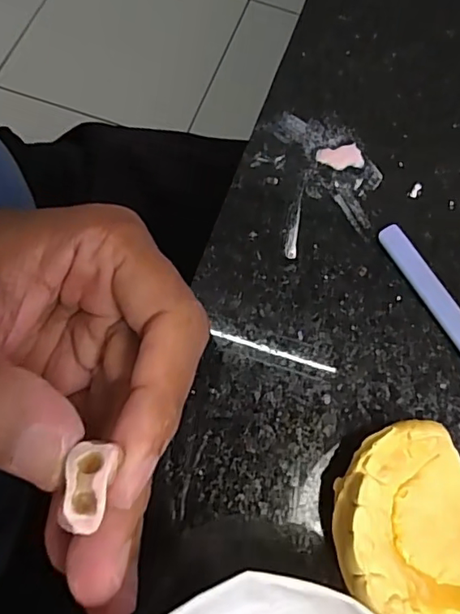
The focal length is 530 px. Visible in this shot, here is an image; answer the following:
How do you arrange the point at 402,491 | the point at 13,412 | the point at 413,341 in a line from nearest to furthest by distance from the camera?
1. the point at 13,412
2. the point at 402,491
3. the point at 413,341

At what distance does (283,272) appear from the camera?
0.637 feet

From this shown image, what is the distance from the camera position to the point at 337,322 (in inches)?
7.44

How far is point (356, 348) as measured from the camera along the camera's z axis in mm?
187

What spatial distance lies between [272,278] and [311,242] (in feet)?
0.065

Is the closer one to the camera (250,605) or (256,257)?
(250,605)

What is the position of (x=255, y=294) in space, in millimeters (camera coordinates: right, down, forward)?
(11, -6, 193)

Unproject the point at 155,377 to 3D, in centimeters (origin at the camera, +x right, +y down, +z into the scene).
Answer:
(-1.6, 1.5, 13.7)

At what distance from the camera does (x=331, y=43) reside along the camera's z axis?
214 mm

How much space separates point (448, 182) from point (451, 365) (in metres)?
0.072

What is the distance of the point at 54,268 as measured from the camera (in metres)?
0.161

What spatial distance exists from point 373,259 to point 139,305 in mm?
90

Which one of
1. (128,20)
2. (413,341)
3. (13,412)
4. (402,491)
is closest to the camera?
(13,412)

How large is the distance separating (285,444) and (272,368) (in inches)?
0.97

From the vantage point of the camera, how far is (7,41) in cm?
134.4

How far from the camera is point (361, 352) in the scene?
18.6 centimetres

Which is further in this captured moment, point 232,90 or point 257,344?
point 232,90

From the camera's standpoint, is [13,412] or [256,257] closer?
[13,412]

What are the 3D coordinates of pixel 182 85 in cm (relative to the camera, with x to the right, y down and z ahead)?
(-11.5, -57.9, 134.7)

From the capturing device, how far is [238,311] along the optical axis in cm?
19.2

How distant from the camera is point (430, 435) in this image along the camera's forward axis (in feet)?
0.502

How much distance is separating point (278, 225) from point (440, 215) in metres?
0.064

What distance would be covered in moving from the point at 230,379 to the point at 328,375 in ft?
0.110
